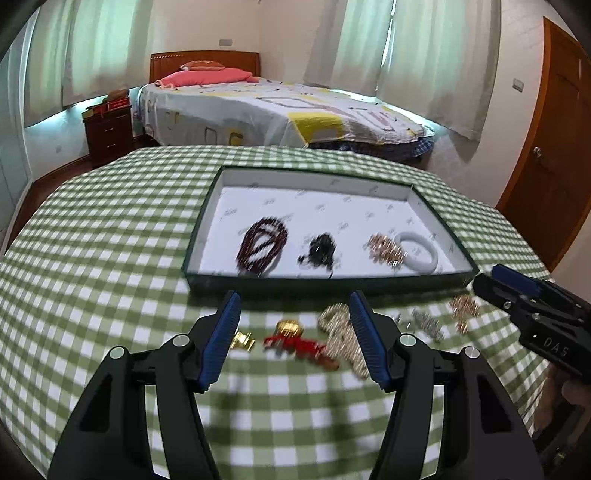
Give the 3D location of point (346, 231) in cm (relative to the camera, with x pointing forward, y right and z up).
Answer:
(29.6, 6.6, 1.1)

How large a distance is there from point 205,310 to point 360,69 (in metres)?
2.052

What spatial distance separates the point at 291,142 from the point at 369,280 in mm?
477

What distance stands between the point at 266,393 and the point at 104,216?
12.59 inches

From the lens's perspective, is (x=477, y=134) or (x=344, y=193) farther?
(x=477, y=134)

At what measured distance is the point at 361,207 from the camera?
347mm

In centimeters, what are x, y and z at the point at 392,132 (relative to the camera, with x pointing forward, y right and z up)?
(99.6, 48.9, 53.9)

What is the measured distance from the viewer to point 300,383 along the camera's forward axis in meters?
0.149

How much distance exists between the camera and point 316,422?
126 mm

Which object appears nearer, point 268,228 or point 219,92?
point 268,228

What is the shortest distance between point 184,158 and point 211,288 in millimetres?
338

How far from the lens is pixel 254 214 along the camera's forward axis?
11.63 inches

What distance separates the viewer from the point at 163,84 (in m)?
1.418

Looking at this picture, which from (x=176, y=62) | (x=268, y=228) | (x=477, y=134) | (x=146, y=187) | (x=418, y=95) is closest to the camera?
(x=268, y=228)

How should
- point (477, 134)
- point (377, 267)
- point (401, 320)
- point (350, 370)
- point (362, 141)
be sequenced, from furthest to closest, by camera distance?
point (477, 134) > point (362, 141) > point (377, 267) > point (401, 320) > point (350, 370)

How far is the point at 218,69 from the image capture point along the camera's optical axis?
1645 mm

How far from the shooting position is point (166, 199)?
0.985 ft

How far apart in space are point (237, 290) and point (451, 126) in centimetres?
180.2

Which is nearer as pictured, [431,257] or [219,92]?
[431,257]

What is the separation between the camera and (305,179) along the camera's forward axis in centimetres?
35.1

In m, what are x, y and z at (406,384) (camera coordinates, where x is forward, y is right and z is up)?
(0.054, 0.034, -0.044)

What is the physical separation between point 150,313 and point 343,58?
86.05 inches

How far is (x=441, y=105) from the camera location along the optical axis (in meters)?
1.204
